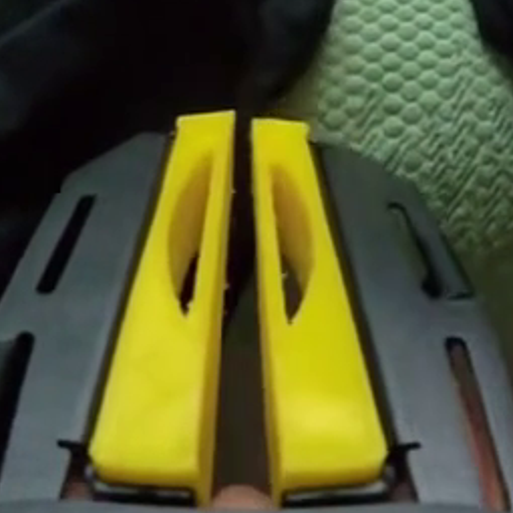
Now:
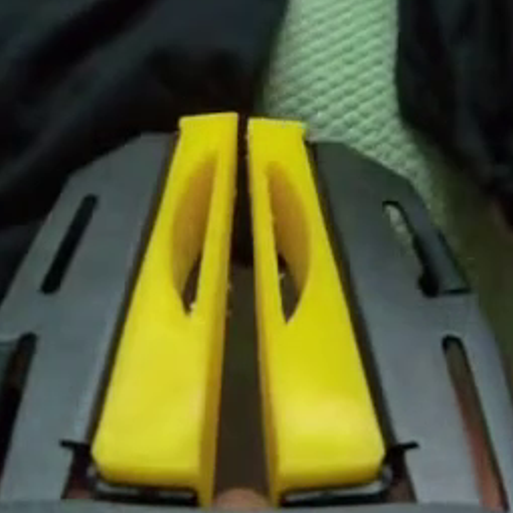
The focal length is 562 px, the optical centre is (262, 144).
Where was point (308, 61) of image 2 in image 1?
out of view
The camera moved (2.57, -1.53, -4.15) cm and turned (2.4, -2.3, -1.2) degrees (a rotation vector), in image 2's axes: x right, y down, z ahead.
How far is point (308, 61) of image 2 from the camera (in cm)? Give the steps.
Match in image 1: out of view, so can't triangulate
Depth ≈ 22.7 cm
